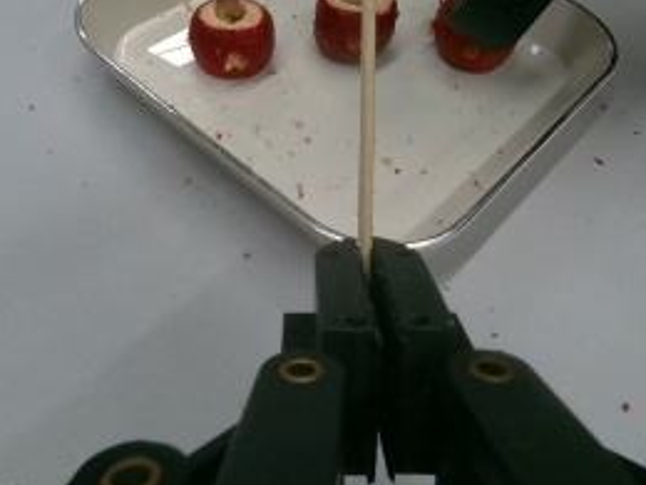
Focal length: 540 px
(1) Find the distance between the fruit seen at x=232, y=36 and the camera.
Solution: 0.18 m
